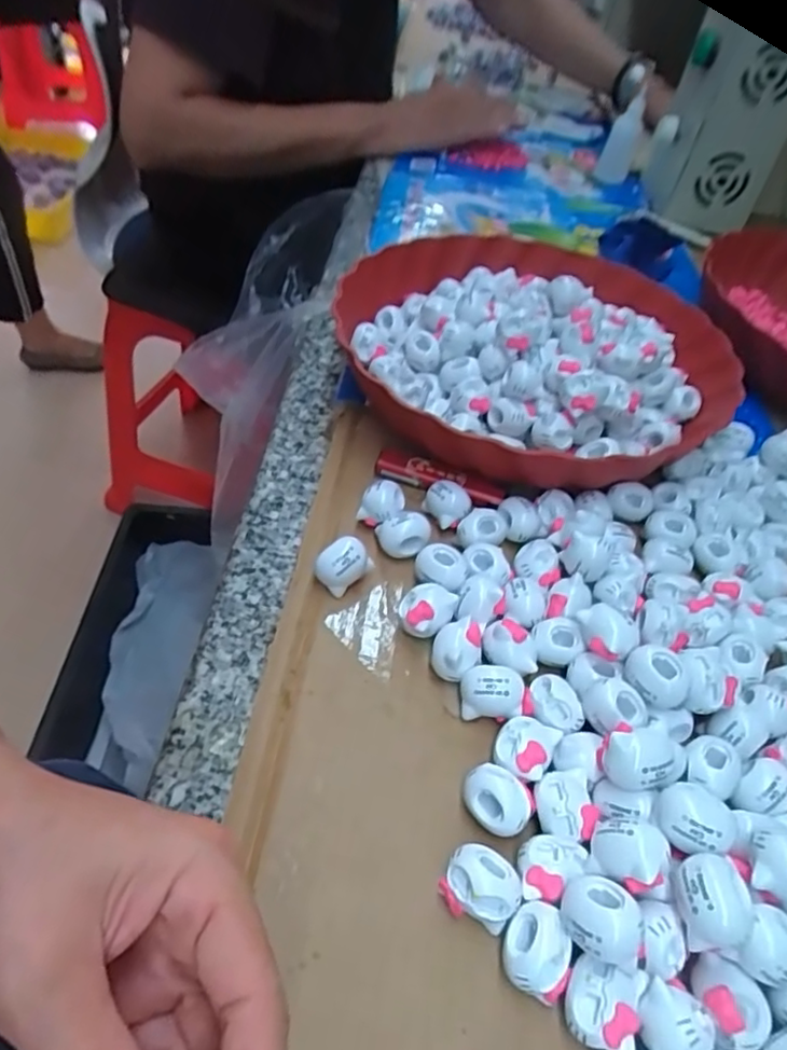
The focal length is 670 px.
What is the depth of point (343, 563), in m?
0.31
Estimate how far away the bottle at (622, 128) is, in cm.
77.6
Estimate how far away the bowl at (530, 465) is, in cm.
41.9
